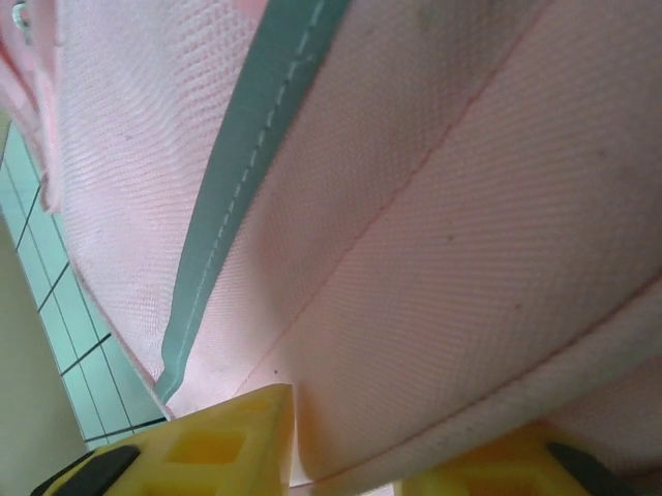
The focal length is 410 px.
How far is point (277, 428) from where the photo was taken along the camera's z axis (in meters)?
0.07

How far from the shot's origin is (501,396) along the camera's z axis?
63 millimetres

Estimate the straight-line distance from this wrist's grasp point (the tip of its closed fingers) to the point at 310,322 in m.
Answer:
0.02

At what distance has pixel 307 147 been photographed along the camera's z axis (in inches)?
3.36

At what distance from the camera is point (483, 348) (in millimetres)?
64

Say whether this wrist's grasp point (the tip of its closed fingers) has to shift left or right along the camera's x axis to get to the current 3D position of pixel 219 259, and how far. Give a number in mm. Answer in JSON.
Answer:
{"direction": "left", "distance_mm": 33}

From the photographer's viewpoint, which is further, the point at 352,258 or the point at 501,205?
the point at 352,258

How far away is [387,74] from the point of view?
70 millimetres

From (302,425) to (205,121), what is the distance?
0.08m

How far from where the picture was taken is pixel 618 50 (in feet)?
0.16

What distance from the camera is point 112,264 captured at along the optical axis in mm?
162

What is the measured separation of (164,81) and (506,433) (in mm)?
115

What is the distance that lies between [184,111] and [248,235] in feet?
0.12

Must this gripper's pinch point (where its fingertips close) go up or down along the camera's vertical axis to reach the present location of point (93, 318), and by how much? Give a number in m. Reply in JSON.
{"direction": "down", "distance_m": 0.039}

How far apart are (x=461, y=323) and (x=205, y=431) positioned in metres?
0.05

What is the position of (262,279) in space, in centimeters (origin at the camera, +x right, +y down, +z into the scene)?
(-1.8, 0.7, 10.6)

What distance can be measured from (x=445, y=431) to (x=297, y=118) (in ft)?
0.21

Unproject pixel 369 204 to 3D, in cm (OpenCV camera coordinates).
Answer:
(0.7, -0.9, 7.8)

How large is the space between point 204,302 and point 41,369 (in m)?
0.66

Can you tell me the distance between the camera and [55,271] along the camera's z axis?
50.3 centimetres

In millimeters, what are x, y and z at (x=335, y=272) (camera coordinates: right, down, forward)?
(1, 4, 87)

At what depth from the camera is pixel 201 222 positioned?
0.12m

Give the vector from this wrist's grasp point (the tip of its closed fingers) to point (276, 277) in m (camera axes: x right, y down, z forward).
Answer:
(-0.015, -0.028, 0.009)

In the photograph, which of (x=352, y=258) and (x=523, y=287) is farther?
(x=352, y=258)
